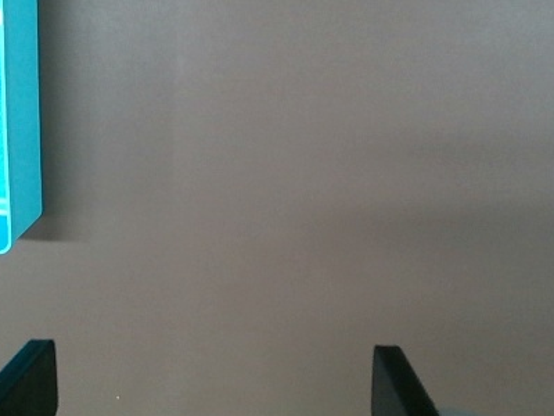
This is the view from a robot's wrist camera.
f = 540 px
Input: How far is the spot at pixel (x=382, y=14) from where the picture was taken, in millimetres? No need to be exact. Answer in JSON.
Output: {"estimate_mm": 582}
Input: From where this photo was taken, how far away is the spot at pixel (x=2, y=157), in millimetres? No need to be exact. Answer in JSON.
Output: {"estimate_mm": 618}
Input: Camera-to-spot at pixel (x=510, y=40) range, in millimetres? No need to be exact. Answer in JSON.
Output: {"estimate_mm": 591}
